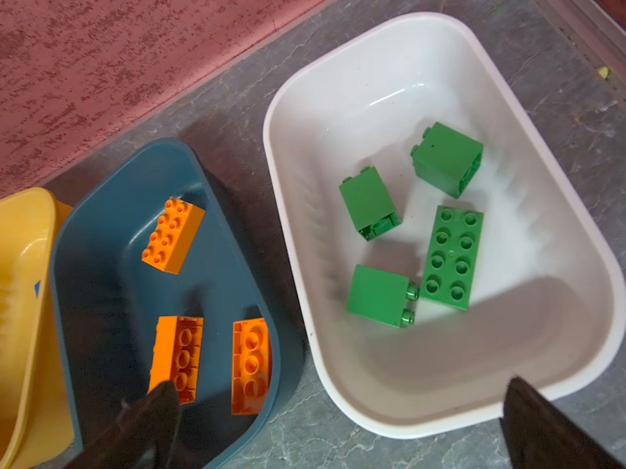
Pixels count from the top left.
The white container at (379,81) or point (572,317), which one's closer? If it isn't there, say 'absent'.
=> Point (572,317).
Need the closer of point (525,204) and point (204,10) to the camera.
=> Point (525,204).
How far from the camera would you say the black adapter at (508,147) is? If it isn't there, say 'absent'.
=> absent
